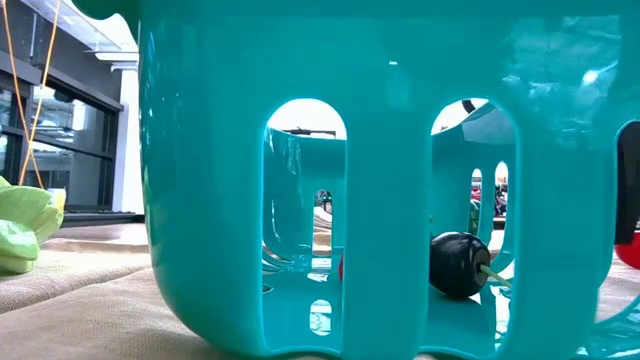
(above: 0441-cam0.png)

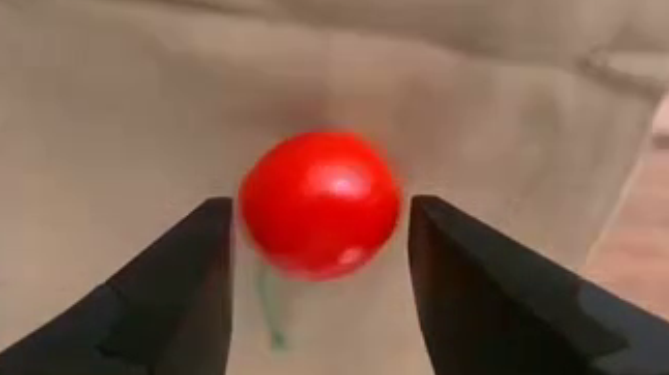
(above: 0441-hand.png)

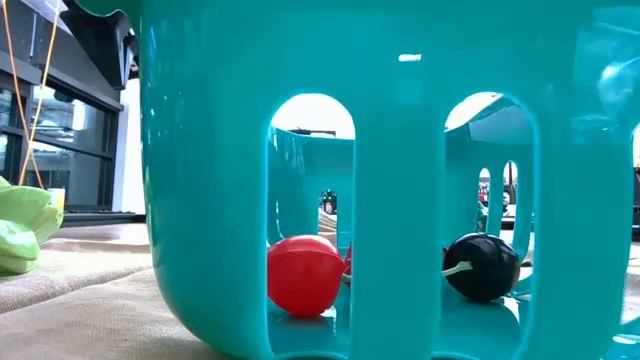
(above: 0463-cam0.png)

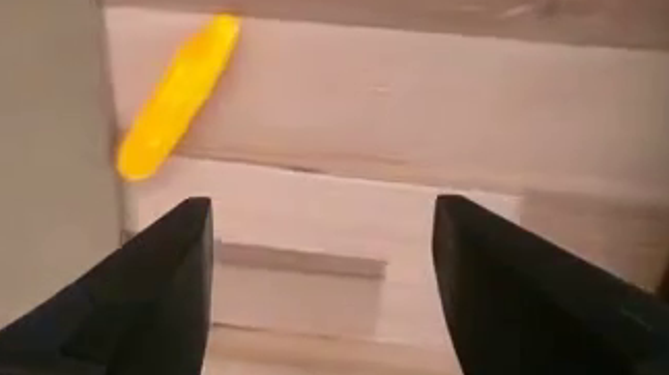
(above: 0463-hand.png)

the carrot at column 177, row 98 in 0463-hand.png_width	16 millimeters
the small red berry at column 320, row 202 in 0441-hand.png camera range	101 millimeters
